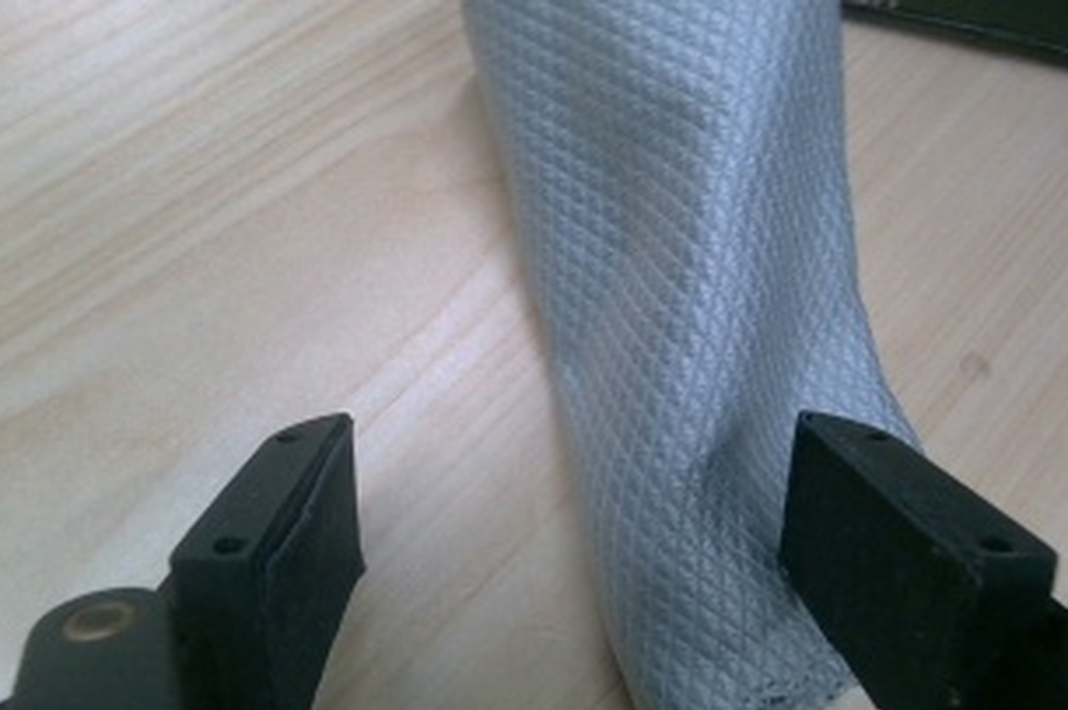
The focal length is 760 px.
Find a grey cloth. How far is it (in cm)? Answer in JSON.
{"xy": [663, 103], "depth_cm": 11.7}
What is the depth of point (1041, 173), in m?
0.171
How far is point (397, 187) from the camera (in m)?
0.145
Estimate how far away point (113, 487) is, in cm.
12.0
